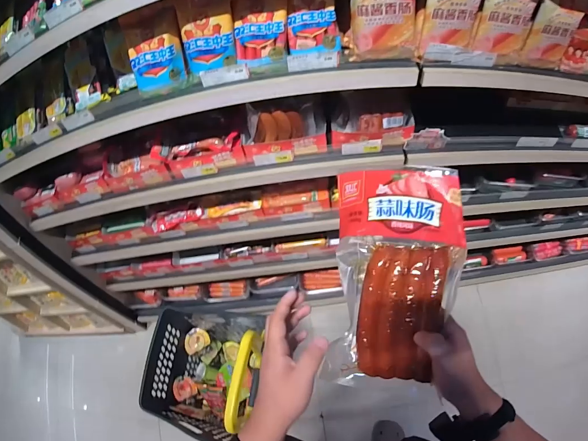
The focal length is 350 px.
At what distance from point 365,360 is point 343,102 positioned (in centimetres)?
58.4

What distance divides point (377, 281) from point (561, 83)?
0.77m

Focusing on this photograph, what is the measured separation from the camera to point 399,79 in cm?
58.7

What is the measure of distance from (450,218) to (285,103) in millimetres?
440

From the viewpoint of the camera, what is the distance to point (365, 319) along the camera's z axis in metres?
0.40

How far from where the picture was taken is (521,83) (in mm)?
673

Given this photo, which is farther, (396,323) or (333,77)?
(333,77)

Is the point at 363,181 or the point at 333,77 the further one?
the point at 333,77

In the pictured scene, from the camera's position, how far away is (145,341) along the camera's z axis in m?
1.41

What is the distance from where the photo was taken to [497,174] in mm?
898

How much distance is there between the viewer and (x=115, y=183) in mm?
790

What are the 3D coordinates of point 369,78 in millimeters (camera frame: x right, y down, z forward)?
(125, -261, 591)

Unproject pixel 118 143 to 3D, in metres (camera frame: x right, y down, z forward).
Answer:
(-0.467, -0.198, 0.810)

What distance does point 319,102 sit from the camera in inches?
28.29

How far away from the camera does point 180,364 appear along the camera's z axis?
3.649 feet

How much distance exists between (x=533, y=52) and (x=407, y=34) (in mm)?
265

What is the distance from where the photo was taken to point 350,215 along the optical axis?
41.4cm

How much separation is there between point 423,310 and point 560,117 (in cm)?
82.9

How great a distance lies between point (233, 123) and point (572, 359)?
167.8 cm

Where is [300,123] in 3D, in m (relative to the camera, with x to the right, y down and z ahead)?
(0.007, -0.209, 0.736)
